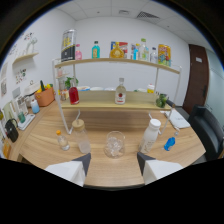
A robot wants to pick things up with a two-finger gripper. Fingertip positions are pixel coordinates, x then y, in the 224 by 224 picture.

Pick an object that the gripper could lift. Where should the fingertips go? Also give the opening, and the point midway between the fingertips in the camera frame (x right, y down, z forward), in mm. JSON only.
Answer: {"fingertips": [[55, 140], [66, 135]], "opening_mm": 49, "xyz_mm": [-199, 99, 288]}

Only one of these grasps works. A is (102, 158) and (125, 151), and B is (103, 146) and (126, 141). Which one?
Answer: B

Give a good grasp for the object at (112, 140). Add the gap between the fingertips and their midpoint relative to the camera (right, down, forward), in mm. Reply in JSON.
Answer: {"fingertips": [[103, 143], [127, 144]], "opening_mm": 90, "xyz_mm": [12, 117, 307]}

